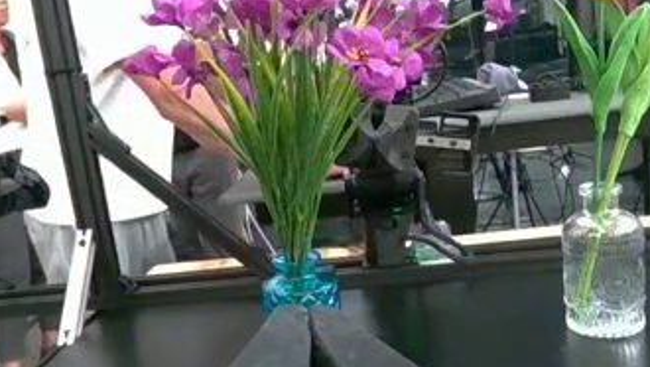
<question>Determine if the end effector, advanced 120 millimetres along its pointing direction, would still be short of the blue vase. Return a boolean.</question>
<answer>True</answer>
